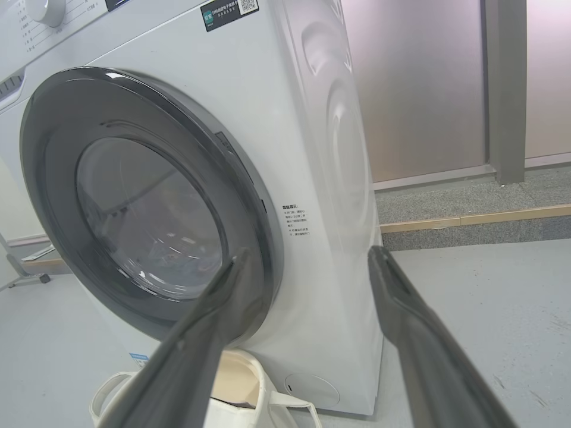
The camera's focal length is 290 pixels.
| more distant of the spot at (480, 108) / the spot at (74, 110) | The spot at (480, 108) |
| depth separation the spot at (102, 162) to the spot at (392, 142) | 67.1 cm |
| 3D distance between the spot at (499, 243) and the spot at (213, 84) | 101.2 cm |
